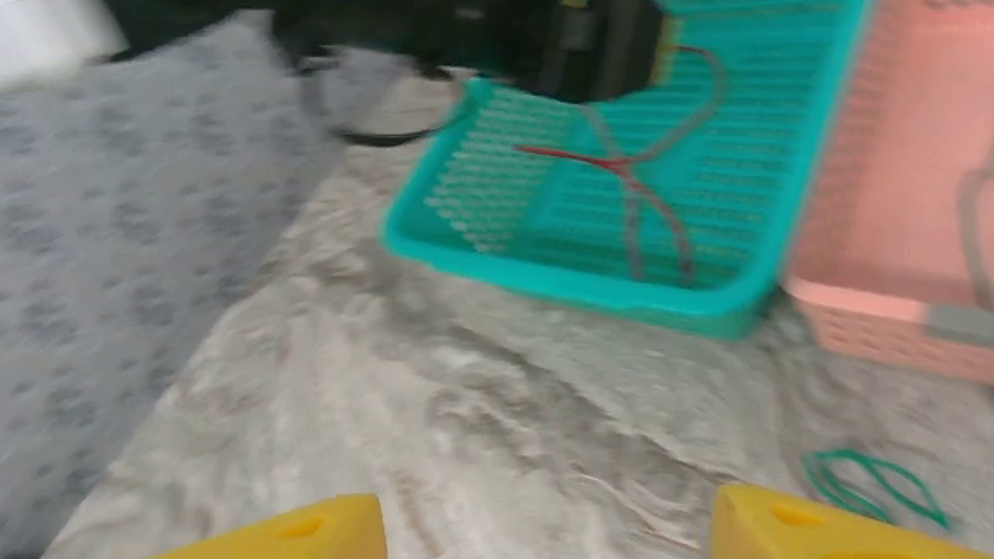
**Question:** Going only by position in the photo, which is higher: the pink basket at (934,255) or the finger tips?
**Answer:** The pink basket at (934,255)

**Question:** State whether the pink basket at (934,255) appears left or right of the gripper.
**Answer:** Right

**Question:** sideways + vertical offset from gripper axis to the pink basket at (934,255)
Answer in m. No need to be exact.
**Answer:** Right by 0.23m, down by 0.08m

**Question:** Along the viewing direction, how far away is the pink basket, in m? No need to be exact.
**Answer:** 0.37m

